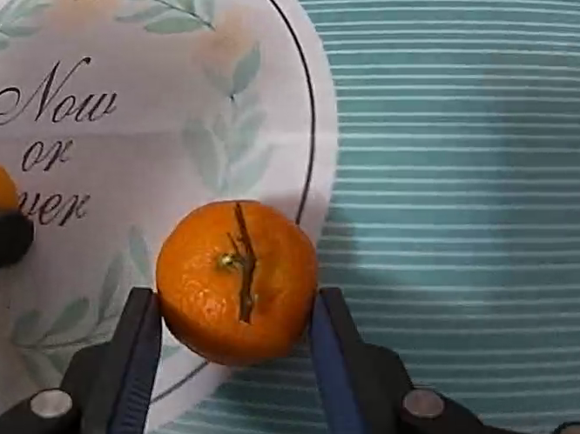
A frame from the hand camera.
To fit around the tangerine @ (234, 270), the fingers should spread 36 millimeters.
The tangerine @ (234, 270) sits 111 millimeters from the camera.
